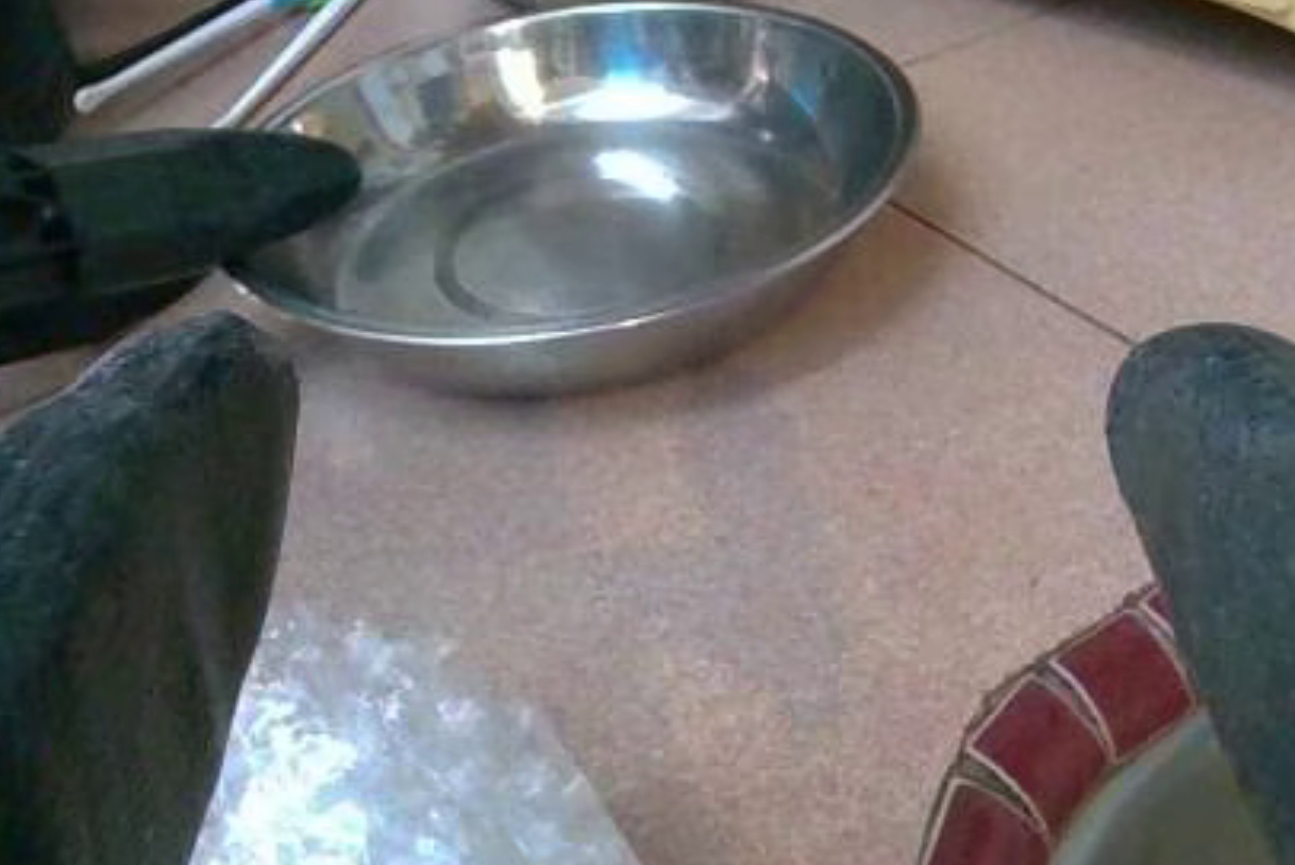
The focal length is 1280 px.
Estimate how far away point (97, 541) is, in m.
0.067
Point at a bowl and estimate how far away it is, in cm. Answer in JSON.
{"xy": [604, 189], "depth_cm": 33.3}
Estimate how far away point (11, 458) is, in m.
0.071
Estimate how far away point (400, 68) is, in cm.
33.9
